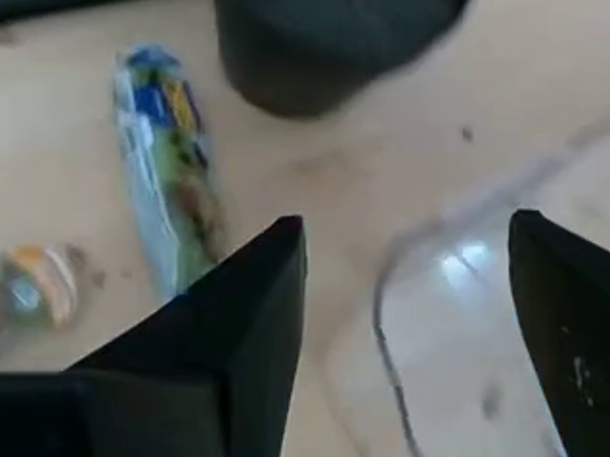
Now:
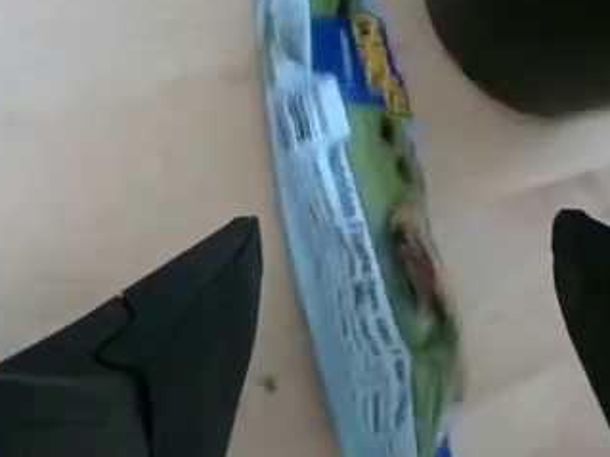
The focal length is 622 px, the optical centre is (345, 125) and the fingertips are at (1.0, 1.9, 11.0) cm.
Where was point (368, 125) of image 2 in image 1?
[164, 137]
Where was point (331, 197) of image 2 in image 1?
[145, 176]
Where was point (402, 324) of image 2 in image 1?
[176, 228]
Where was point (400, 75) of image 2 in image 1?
[196, 108]
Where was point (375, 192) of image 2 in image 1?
[165, 169]
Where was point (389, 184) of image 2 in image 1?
[174, 165]
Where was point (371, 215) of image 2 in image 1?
[161, 181]
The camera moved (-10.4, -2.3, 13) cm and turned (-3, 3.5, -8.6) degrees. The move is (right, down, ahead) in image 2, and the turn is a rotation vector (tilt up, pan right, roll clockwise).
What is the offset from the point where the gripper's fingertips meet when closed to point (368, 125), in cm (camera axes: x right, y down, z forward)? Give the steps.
Match in image 1: (164, 137)
Lens distortion: small
Without the rotation = (164, 137) rotated by (3, -3.5, 8.6) degrees = (125, 74)
Disparity in x = 125 - 368 = -243 px
Pixels from centre = 125 - 345 = -220 px
Depth = (focal length * move right - pixels from centre * move ahead) / disparity = (622 * (-10.4) - (-220) * 13) / (-243) = (-6468.8 - (-2860)) / (-243) = -3608.8 / (-243) = 14.9 cm
Right of the camera = (x - centre x) * depth / focal length = (368 - 345) * 14.9 / 622 = 0.6 cm
Down from the camera = (y - centre y) * depth / focal length = (125 - 125) * 14.9 / 622 = 0.0 cm
From the fingertips = (right, down, depth) - fingertips = (0.6, 0.0, 14.9) - (1.0, 1.9, 11.0) = (-0.4, -1.9, 3.9) cm
Between the fingers? no
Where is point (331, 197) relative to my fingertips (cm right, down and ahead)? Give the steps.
Match in image 1: (145, 176)
Lens distortion: small
Without the rotation = (145, 176) rotated by (3, -3.5, 8.6) degrees = (100, 110)
Disparity in x = 100 - 331 = -231 px
Pixels from centre = 100 - 345 = -245 px
Depth = (focal length * move right - pixels from centre * move ahead) / disparity = (622 * (-10.4) - (-245) * 13) / (-231) = (-6468.8 - (-3185)) / (-231) = -3283.8 / (-231) = 14.2 cm
Right of the camera = (x - centre x) * depth / focal length = (331 - 345) * 14.2 / 622 = -0.3 cm
Down from the camera = (y - centre y) * depth / focal length = (197 - 125) * 14.2 / 622 = 1.6 cm
From the fingertips = (right, down, depth) - fingertips = (-0.3, 1.6, 14.2) - (1.0, 1.9, 11.0) = (-1.3, -0.3, 3.2) cm
Between the fingers? no
